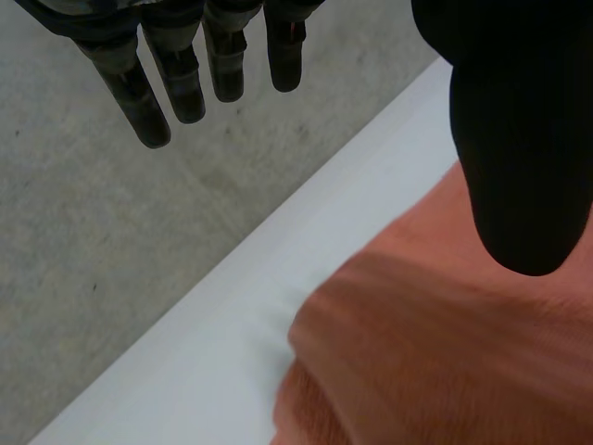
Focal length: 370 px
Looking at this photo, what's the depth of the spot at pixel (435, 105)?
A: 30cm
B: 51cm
B: 51cm
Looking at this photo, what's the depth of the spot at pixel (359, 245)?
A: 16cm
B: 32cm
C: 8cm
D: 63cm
B: 32cm
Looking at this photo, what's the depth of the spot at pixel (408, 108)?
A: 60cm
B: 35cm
A: 60cm
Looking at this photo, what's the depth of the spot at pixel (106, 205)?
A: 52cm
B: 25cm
A: 52cm
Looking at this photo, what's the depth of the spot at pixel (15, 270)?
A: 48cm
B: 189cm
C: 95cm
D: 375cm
A: 48cm
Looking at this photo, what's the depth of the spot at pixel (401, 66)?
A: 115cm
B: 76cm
B: 76cm
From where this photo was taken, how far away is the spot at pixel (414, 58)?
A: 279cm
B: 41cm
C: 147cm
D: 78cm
D: 78cm
